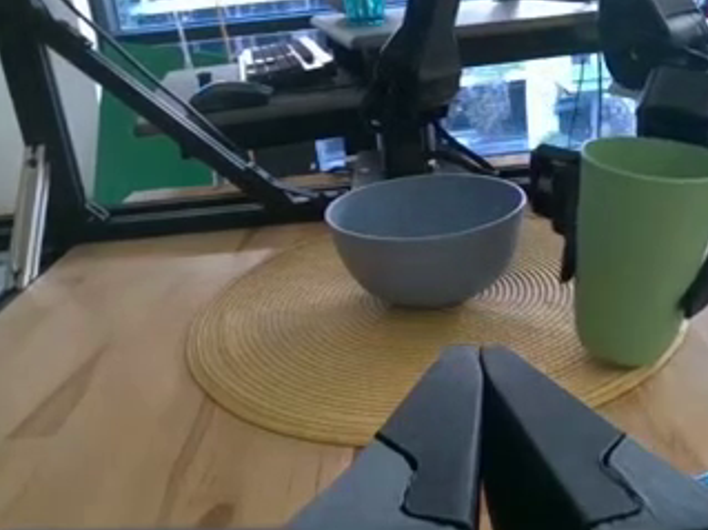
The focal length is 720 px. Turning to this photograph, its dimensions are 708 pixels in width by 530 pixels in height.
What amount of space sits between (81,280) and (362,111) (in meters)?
0.32

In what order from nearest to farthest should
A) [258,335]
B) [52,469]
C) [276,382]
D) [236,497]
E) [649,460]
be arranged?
[649,460] < [236,497] < [52,469] < [276,382] < [258,335]

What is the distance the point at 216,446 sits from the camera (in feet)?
1.34

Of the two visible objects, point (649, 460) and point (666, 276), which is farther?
point (666, 276)

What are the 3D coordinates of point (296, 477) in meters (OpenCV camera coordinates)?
(-0.029, 0.109, 0.374)

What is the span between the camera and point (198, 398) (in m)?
0.46

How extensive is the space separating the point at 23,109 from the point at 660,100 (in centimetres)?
58.7

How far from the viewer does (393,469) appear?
0.07 m

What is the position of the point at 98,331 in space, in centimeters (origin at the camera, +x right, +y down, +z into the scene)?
(-19.3, 5.1, 56.9)

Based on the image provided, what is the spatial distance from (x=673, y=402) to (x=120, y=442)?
1.027 feet

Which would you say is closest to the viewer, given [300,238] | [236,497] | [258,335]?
[236,497]

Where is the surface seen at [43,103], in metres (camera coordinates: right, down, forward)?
(-0.299, -0.157, 0.720)

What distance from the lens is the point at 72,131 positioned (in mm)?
765

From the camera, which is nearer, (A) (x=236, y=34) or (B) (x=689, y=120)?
(B) (x=689, y=120)

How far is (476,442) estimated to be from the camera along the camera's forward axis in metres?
0.07

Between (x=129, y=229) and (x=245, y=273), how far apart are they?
19.6cm

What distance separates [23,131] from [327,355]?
435 mm

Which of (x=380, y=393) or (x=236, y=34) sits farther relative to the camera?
(x=236, y=34)

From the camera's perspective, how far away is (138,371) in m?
0.50

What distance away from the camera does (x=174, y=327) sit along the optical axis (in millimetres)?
559

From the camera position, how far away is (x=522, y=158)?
0.81 meters

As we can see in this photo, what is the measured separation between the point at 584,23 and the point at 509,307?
736mm

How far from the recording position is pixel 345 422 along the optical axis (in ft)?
1.34
